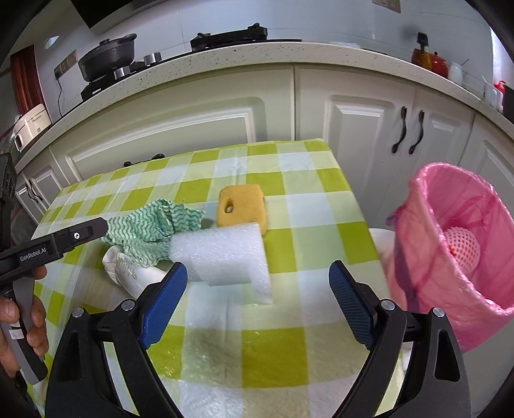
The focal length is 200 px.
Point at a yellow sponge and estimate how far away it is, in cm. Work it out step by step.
Location: (241, 202)
Edges: (217, 209), (265, 209)
Size in the image = 265 - 217 = 48 px
Real size ≈ 5.4 cm
Depth = focal length × real size / size in the image = 200 × 5.4 / 48 = 22.5 cm
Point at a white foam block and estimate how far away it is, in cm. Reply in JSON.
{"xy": [225, 256], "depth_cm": 15.7}
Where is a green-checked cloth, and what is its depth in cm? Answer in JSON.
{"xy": [143, 232], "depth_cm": 21.8}
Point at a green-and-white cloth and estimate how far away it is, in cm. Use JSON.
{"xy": [227, 356], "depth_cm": 14.0}
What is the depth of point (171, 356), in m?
0.138
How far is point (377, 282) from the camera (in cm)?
17.1
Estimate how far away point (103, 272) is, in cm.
20.4
